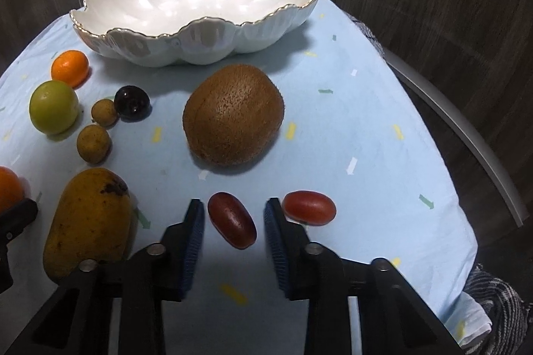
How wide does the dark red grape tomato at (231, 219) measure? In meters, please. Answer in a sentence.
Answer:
Edge to edge, the dark red grape tomato at (231, 219) spans 0.019m.
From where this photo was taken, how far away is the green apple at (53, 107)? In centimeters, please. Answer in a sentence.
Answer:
The range from the camera to the green apple at (53, 107) is 14.2cm.
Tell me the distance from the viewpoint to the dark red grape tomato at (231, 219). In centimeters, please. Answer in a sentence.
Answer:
The dark red grape tomato at (231, 219) lies at roughly 11.3cm from the camera.
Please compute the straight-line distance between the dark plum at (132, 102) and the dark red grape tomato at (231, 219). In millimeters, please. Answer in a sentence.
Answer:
The estimated distance from the dark red grape tomato at (231, 219) to the dark plum at (132, 102) is 112mm.
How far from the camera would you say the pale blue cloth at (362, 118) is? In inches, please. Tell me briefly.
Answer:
The depth of the pale blue cloth at (362, 118) is 6.5in.
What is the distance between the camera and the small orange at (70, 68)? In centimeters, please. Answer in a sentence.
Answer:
The estimated depth of the small orange at (70, 68) from the camera is 18.4cm.
